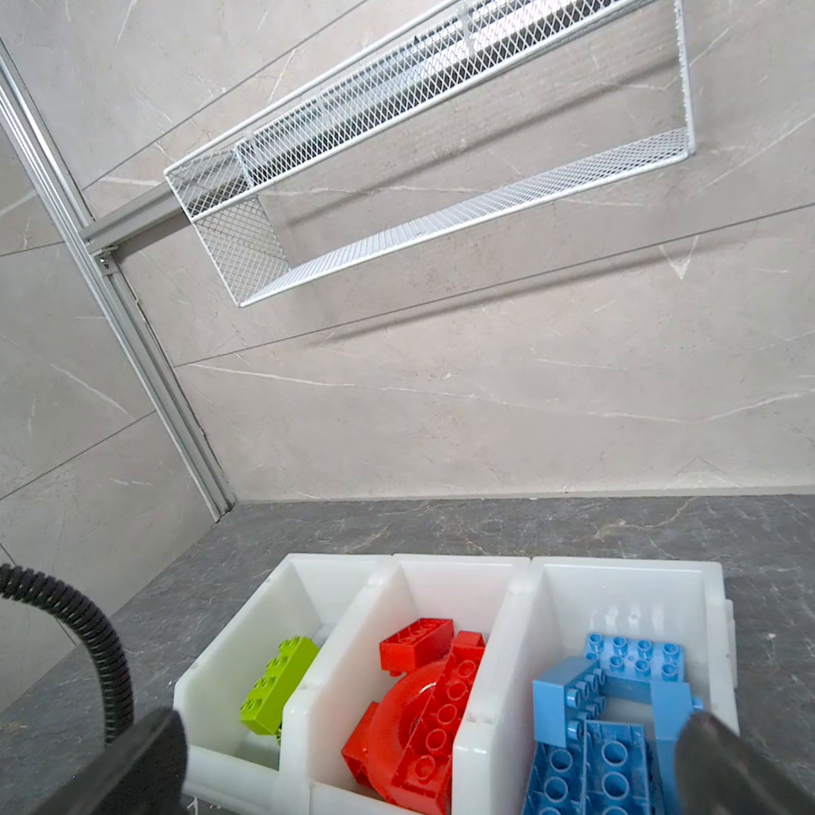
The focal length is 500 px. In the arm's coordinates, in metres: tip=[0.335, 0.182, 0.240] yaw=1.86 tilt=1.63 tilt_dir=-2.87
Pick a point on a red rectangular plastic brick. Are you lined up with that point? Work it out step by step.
Red rectangular plastic brick: pixel (416, 645)
Spot straight below the gripper: below the picture
Error right in the picture ≈ -0.060 m
Error up in the picture ≈ 0.214 m
Picture right, in the arm's axes = (cos(yaw), sin(yaw)) = (cos(1.86), sin(1.86)) = (-0.285, 0.958)
Picture up, in the arm's axes = (-sin(yaw), cos(yaw)) = (-0.958, -0.285)
Move = error right × picture right + error up × picture up = -0.060 × (-0.285, 0.958) + 0.214 × (-0.958, -0.285) = (-0.188, -0.118) m
Goal = tip + move = (0.335, 0.182) + (-0.188, -0.118) = (0.147, 0.064) m
Distance to move = √((-0.188)² + (-0.118)²) = 0.222 m
Lined up (within 0.02 m)? 0.222 ≥ 0.02, so no
